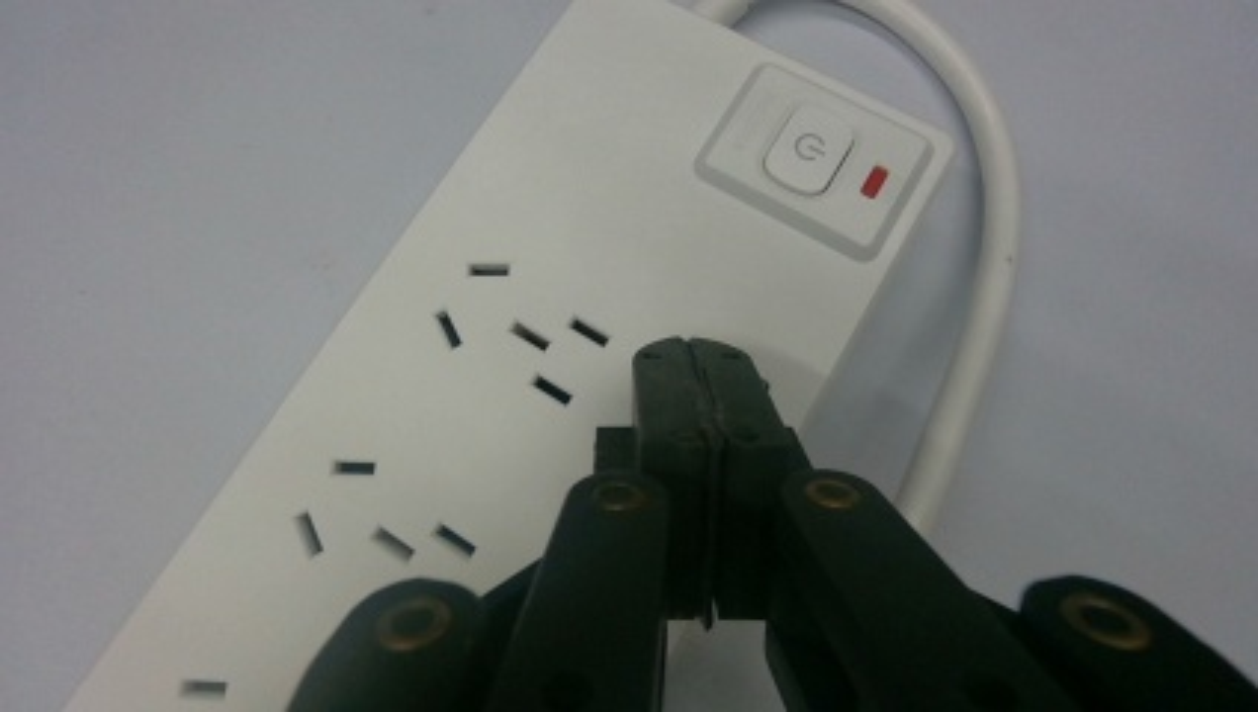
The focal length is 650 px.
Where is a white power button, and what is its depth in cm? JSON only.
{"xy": [811, 149], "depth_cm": 12.1}
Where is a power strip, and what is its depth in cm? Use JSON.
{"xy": [683, 194], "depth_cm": 12.3}
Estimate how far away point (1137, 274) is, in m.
0.139
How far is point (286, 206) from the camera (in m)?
0.157
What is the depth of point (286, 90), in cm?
16.5
